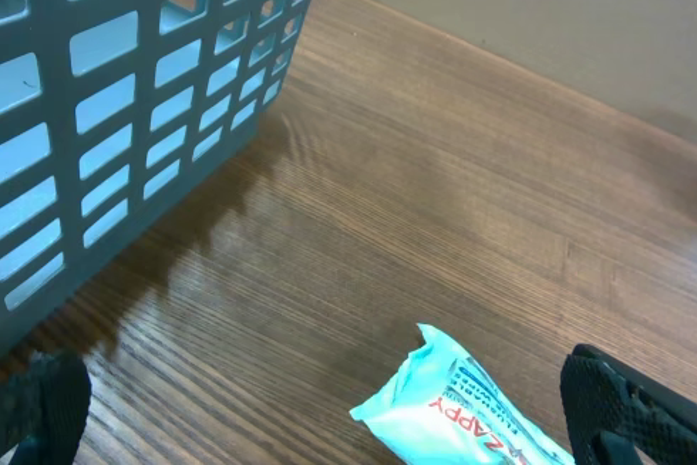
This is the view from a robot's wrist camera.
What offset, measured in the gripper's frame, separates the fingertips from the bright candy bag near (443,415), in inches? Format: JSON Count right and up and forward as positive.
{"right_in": 1.9, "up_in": -3.4, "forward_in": 2.4}

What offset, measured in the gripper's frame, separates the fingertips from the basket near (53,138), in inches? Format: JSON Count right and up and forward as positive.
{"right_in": -3.3, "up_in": 1.2, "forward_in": 2.5}

